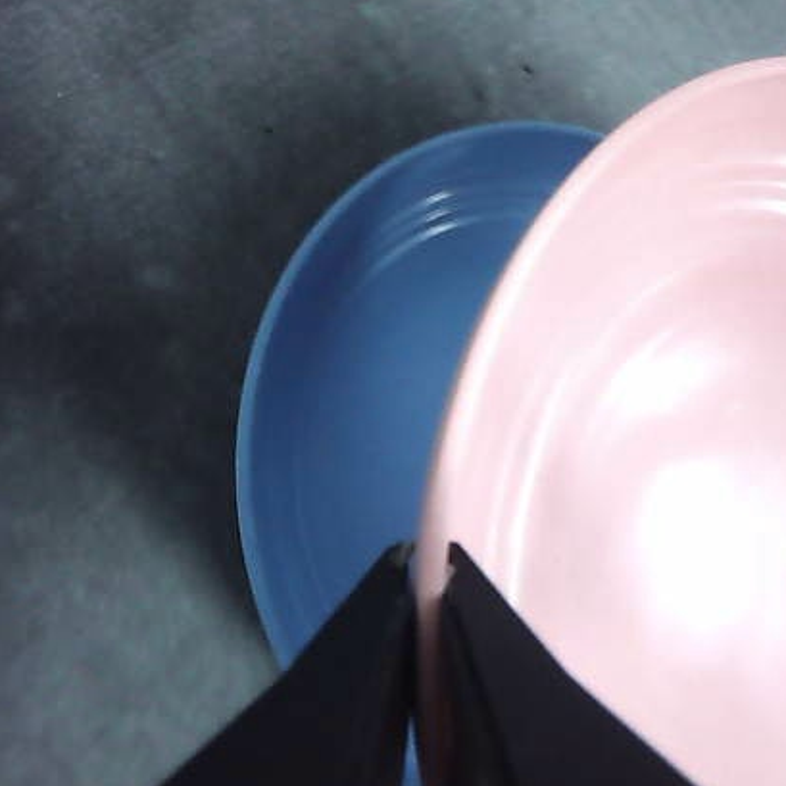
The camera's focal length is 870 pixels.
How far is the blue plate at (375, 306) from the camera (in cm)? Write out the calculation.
Physical size ≈ 14.1 cm
Edges: (256, 604), (476, 128)
Size in the image = sqrt((476 - 256)^2 + (604 - 128)^2) = 524 px
Distance from the camera = focal length * physical size / size in the image = 870 * 14.1 / 524 = 23.4 cm
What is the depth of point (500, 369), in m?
0.12
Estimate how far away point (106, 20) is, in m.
0.24
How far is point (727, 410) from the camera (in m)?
0.16
